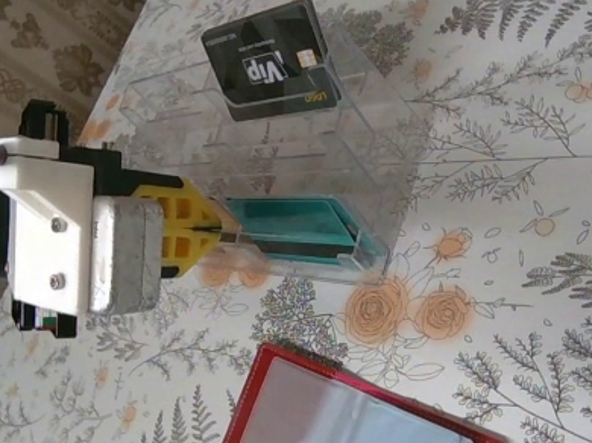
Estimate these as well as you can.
### how wide the black card is, in centimeters?
Approximately 5.5 cm.

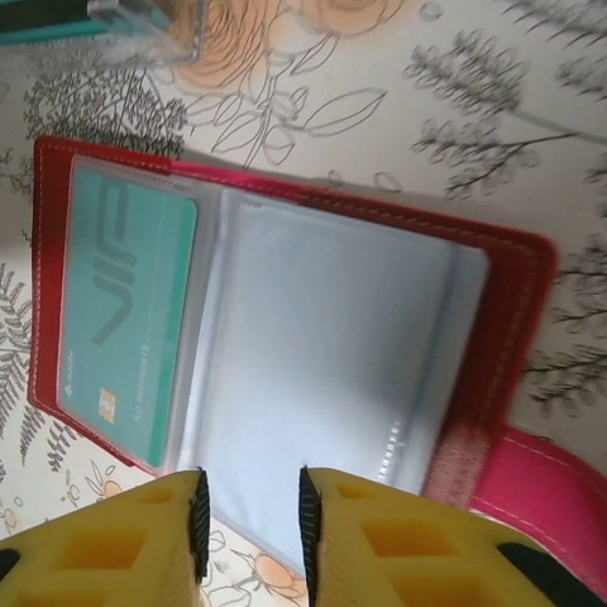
### how wide the card holder at x=325, y=306 is, in centimeters?
Approximately 9.8 cm.

